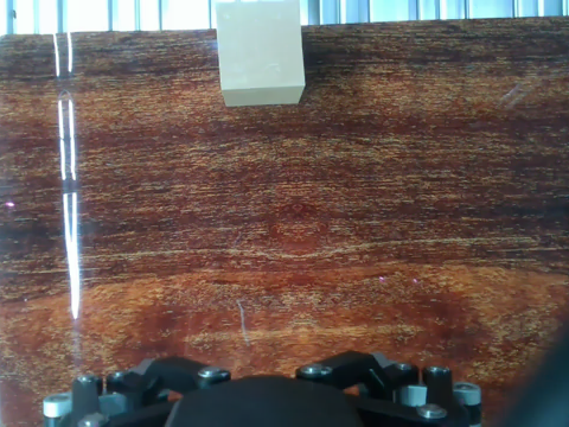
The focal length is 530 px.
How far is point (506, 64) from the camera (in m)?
0.427
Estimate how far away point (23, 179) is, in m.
0.419
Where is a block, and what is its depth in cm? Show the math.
Pixel: (262, 78)
Endpoints: (218, 54), (302, 51)
Span in pixels = √((302 - 218)² + (54 - 51)²) = 84 px
Real span ≈ 5.7 cm
Distance = focal length · real span / span in pixels = 530 · 5.7 / 84 = 36.0 cm
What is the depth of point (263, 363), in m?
0.422
